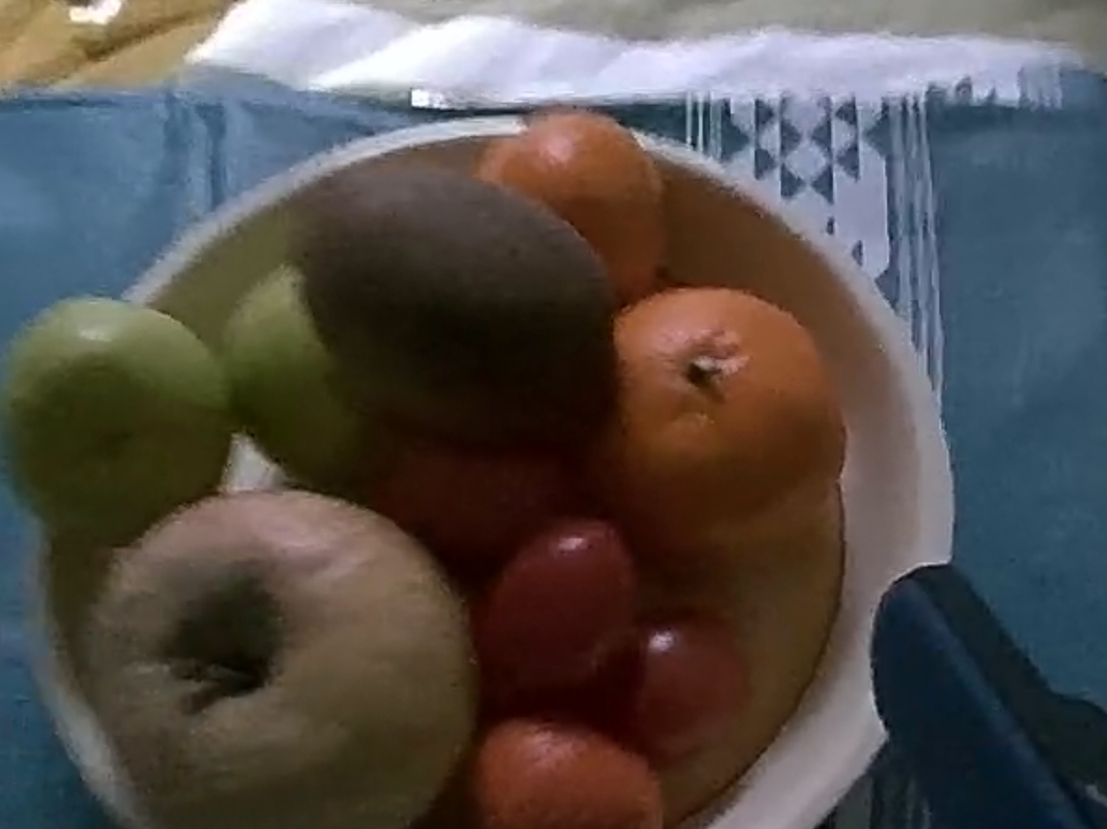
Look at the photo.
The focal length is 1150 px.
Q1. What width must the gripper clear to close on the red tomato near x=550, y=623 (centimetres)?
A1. 3.0 centimetres

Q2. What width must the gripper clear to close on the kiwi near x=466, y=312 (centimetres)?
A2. 5.7 centimetres

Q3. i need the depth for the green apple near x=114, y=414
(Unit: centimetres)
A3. 21.6 centimetres

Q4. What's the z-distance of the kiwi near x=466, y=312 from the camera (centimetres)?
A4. 20.4 centimetres

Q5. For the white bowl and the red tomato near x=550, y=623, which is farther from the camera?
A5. The white bowl

